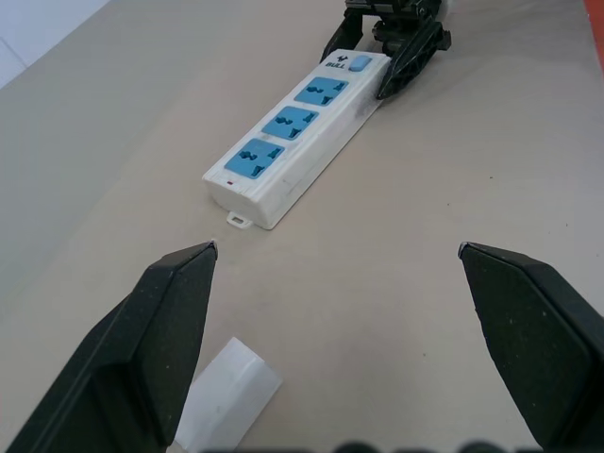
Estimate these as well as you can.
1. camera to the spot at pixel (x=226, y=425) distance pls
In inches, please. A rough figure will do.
7 in
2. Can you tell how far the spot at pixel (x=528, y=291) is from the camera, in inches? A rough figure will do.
3 in
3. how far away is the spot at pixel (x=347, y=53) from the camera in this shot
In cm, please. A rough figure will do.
31 cm
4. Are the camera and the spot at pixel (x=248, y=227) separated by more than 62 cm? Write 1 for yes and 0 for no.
0
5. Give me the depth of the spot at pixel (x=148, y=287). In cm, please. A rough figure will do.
7 cm
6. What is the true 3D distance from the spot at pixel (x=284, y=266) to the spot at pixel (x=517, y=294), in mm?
175 mm
